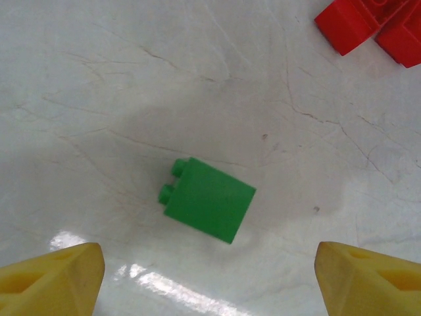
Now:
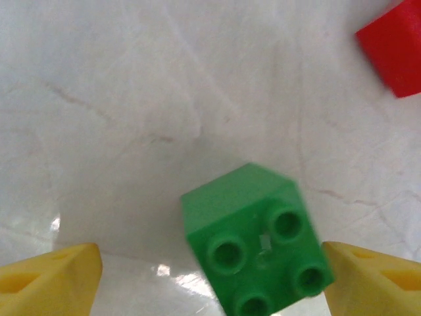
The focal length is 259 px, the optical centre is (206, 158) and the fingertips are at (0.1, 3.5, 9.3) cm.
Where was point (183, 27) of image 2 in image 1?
[217, 16]
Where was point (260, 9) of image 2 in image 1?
[260, 6]
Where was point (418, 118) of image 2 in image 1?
[357, 70]
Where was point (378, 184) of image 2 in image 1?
[339, 110]
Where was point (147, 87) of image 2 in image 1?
[198, 49]
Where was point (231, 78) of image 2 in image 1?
[246, 45]
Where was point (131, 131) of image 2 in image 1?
[189, 75]
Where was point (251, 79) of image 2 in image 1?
[257, 46]
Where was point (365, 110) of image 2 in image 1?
[325, 64]
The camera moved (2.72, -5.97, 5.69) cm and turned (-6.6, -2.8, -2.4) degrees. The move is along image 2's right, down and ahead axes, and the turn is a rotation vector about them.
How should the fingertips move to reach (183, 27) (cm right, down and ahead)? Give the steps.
In image 1: (217, 16)
Lens distortion: small
Without the rotation = (217, 16) rotated by (6.6, 2.8, 2.4) degrees = (238, -25)
Parallax in x = 238 - 183 = 55 px
Pixels from centre = 238 - 206 = 32 px
Depth = (focal length × move right - pixels from centre × move ahead) / parallax = (259 × 2.72 - 32 × 5.69) / 55 = (704.48 - 182.08) / 55 = 522.4 / 55 = 9.5 cm
Right of the camera = (x - centre x) × depth / focal length = (183 - 206) × 9.5 / 259 = -0.8 cm
Down from the camera = (y - centre y) × depth / focal length = (27 - 158) × 9.5 / 259 = -4.8 cm
Offset = (right, down, depth) - fingertips = (-0.8, -4.8, 9.5) - (0.1, 3.5, 9.3) = (-0.9, -8.3, 0.2) cm
Would the fingertips close on that exact spot? no
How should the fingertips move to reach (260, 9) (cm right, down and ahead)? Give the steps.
In image 1: (260, 6)
Lens distortion: small
Without the rotation = (260, 6) rotated by (6.6, 2.8, 2.4) degrees = (286, -37)
Parallax in y = -37 - 9 = -46 px
Pixels from centre = -37 - 158 = -195 px
Depth = (focal length × move down - pixels from centre × move ahead) / parallax = (259 × (-5.97) - (-195) × 5.69) / (-46) = (-1546.23 - (-1109.55)) / (-46) = -436.68 / (-46) = 9.5 cm
Right of the camera = (x - centre x) × depth / focal length = (260 - 206) × 9.5 / 259 = 2.0 cm
Down from the camera = (y - centre y) × depth / focal length = (9 - 158) × 9.5 / 259 = -5.5 cm
Offset = (right, down, depth) - fingertips = (2.0, -5.5, 9.5) - (0.1, 3.5, 9.3) = (1.9, -9.0, 0.2) cm
Would the fingertips close on that exact spot? no
